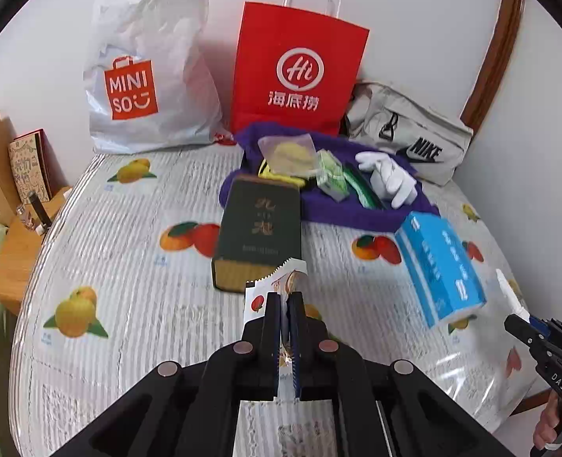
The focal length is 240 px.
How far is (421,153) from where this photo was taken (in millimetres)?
460

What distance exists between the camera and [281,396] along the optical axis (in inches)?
7.06

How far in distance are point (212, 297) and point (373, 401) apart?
21.0cm

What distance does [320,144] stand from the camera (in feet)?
1.511

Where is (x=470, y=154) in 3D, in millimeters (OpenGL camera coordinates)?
(645, 262, -609)

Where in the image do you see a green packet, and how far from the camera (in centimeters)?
(330, 175), 33.8 centimeters

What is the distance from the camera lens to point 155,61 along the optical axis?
240 millimetres

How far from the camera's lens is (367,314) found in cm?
25.4

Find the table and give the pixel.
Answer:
(129,279)

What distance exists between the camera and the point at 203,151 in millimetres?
401

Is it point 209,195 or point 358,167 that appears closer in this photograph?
point 209,195

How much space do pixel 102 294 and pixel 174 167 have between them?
9.07 inches

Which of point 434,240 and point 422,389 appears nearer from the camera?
point 422,389

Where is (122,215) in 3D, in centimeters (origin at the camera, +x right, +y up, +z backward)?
(-21.6, 2.0, -27.8)

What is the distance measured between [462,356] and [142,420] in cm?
35.9

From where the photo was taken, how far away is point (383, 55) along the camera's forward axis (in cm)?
44.5

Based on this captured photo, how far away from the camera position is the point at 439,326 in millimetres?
254

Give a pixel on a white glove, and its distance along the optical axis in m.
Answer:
(391, 179), 0.361 m

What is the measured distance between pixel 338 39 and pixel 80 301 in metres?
0.541

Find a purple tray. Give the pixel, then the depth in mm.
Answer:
(346,208), 319 mm

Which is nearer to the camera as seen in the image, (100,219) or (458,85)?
(100,219)

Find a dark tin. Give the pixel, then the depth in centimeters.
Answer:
(259, 232), 22.2 centimeters

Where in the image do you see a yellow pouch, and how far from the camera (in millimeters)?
(287, 155), 364 millimeters
